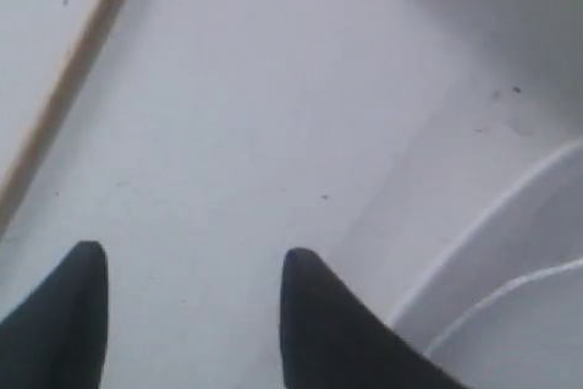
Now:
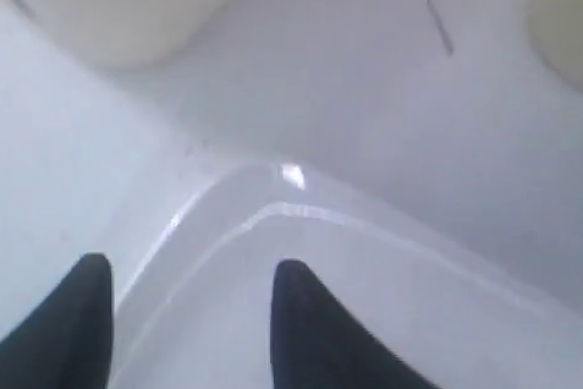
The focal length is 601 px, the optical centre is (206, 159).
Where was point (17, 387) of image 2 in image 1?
on the gripper
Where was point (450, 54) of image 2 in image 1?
out of view
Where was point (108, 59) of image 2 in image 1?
out of view
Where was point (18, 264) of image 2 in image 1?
[252, 208]
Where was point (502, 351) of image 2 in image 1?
out of view
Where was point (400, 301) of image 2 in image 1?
out of view
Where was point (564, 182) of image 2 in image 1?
out of view
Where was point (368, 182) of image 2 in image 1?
out of view
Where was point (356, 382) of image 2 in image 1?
on the gripper
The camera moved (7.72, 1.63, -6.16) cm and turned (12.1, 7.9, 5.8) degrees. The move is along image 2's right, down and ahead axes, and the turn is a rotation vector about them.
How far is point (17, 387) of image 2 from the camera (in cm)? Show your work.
Match in image 1: it moves with the camera, so can't triangulate
Depth ≈ 7.9 cm
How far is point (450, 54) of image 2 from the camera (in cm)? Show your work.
Match in image 1: out of view, so can't triangulate
Depth ≈ 33.3 cm
